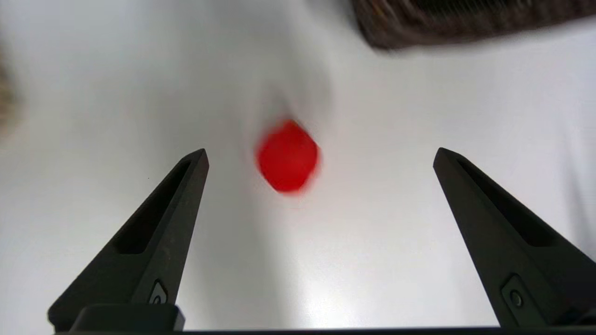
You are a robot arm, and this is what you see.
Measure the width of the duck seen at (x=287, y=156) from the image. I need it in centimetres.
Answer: 4.2
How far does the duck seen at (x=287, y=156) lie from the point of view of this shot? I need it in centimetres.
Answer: 19.5
